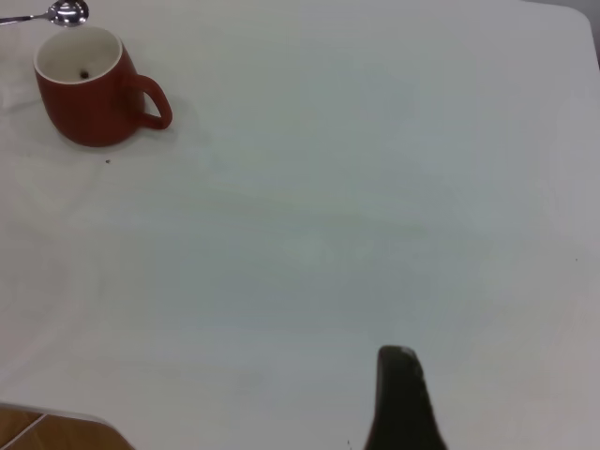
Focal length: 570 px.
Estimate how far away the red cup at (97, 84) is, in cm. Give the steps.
Physical size ≈ 8.8 cm
Endpoints: (43, 100), (136, 73)
Size in the image = √((136 − 43)² + (100 − 73)²) = 97 px
Depth = focal length × physical size / size in the image = 570 × 8.8 / 97 = 51.7 cm
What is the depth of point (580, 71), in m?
0.65
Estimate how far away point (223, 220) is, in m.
0.55
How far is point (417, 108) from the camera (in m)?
0.62
